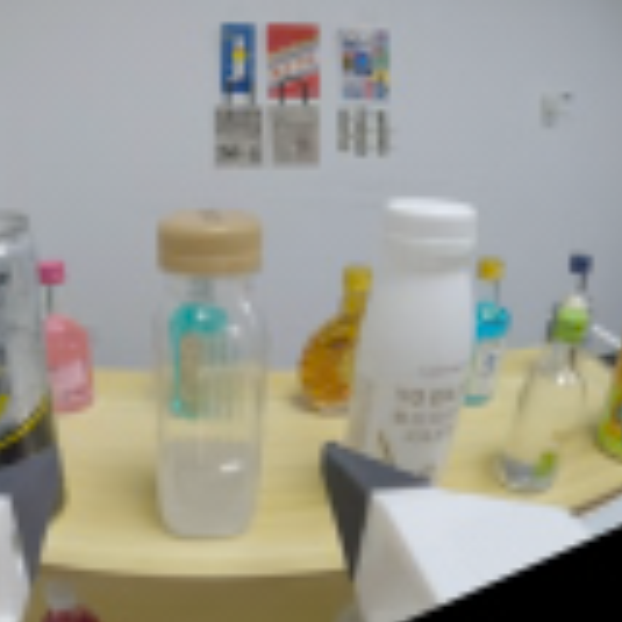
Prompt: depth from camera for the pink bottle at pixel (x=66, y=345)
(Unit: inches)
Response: 11.2 inches.

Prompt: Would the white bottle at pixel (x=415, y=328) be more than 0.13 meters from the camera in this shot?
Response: Yes.

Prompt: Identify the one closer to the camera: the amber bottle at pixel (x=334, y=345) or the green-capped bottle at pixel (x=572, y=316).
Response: The green-capped bottle.

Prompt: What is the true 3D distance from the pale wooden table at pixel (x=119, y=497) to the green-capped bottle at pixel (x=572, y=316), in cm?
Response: 23.9 centimeters.

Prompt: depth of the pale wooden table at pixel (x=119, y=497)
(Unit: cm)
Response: 23.3 centimeters.

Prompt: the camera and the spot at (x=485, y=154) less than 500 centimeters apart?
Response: Yes.

